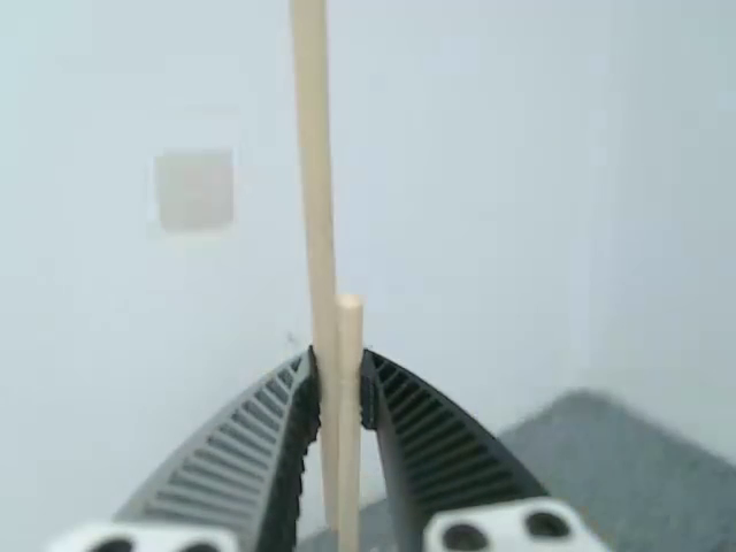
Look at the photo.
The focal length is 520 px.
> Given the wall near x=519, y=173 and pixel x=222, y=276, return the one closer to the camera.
It's pixel x=222, y=276.
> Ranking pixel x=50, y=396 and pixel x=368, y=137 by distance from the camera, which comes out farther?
Pixel x=368, y=137 is deeper.
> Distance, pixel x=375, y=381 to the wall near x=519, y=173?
roughly 50.3 centimetres
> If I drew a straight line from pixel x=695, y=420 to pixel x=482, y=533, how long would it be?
Approximately 68.6 centimetres.
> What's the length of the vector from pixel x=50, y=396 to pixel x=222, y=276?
14.5 centimetres or so.
